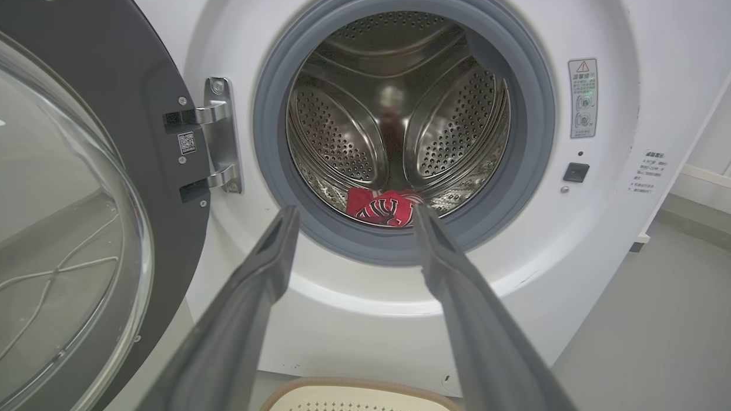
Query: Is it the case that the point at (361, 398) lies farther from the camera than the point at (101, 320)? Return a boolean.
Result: True
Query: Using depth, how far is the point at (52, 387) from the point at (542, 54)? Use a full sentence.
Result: The point at (52, 387) and the point at (542, 54) are 51.8 cm apart.
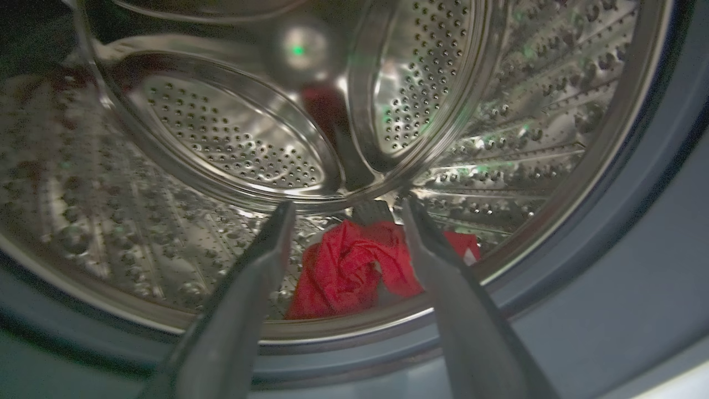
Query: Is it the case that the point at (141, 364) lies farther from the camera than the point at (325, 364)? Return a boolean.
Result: False
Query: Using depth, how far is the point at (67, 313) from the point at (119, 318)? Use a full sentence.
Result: The point at (67, 313) and the point at (119, 318) are 2.5 cm apart.
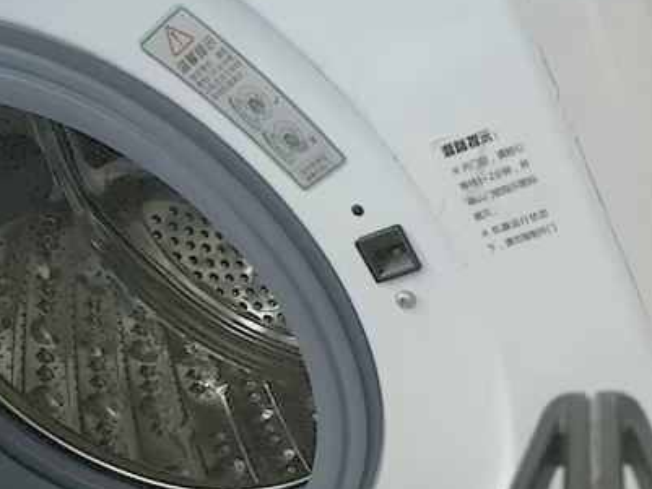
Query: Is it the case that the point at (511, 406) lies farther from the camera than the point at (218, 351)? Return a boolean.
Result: False
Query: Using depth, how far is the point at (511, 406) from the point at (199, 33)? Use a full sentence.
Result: The point at (511, 406) and the point at (199, 33) are 19.3 cm apart.
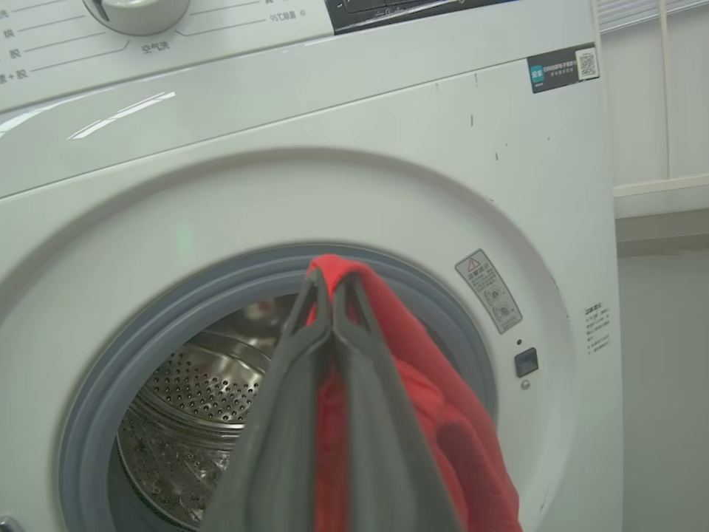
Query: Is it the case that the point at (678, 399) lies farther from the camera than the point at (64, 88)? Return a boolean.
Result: True
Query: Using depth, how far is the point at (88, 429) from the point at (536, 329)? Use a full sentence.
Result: The point at (88, 429) and the point at (536, 329) are 35.0 cm apart.
